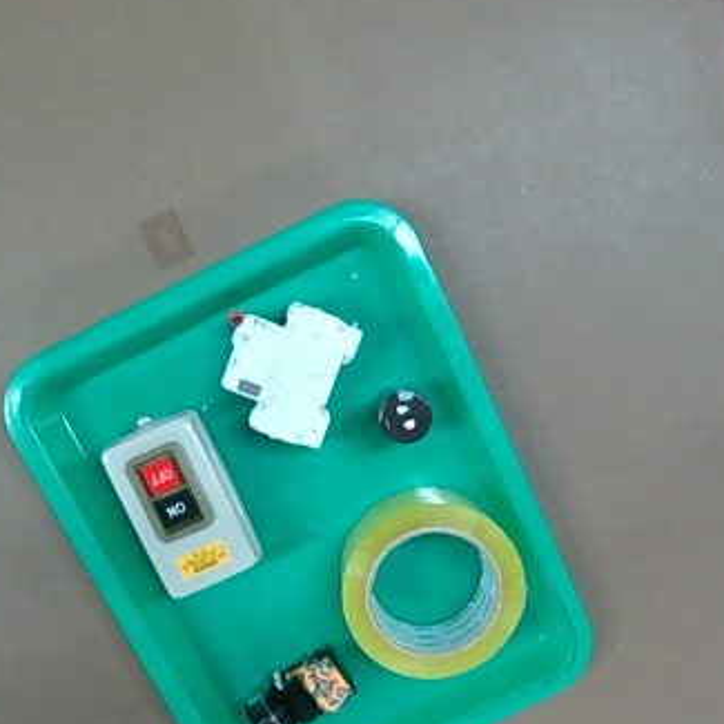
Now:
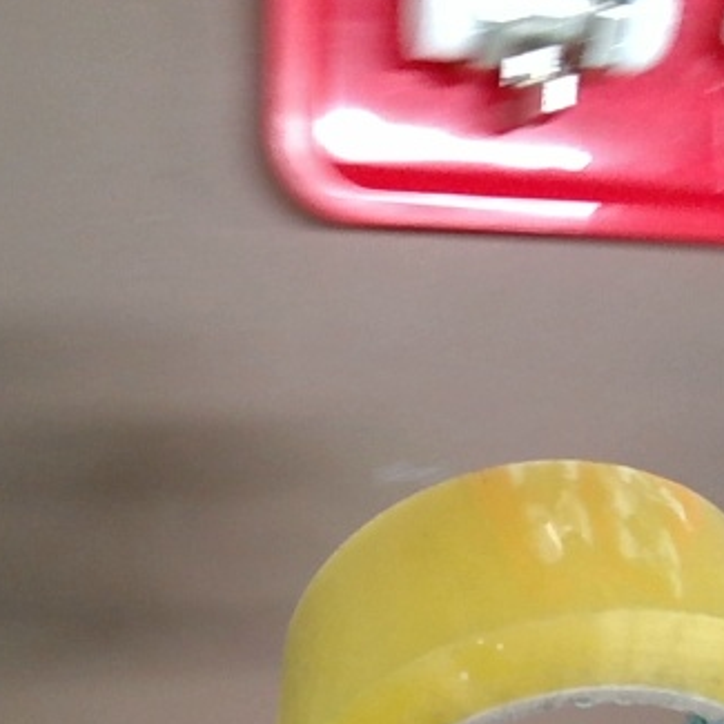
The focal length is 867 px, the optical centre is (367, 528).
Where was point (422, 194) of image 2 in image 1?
out of view
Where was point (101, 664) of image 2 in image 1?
out of view
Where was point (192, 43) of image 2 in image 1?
[706, 42]
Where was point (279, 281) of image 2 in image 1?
out of view
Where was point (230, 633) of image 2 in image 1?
out of view
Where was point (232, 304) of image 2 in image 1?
out of view
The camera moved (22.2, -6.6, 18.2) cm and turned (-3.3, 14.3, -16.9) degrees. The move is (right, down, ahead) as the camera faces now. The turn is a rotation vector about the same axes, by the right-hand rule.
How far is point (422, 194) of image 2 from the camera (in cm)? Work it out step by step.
Same point in image 1: out of view, so can't triangulate
Estimated depth ~ 37.7 cm
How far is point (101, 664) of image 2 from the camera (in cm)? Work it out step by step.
Same point in image 1: out of view, so can't triangulate
Estimated depth ~ 42.5 cm
